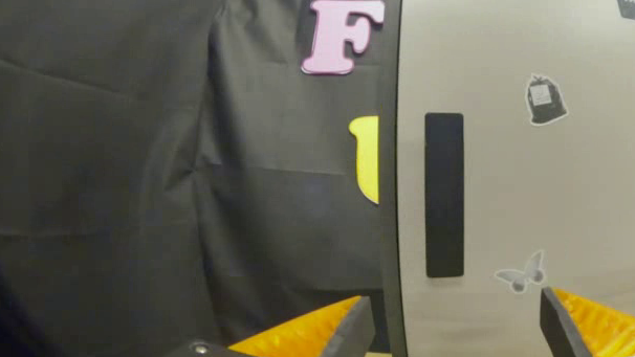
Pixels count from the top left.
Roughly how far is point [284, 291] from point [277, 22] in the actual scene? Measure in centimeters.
Best guess: 97.5 centimeters.
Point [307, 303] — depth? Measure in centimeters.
91.0 centimeters from the camera.
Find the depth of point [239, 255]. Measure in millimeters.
Approximately 964 millimeters.
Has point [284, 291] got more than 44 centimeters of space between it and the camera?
yes
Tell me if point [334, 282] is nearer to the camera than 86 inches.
yes
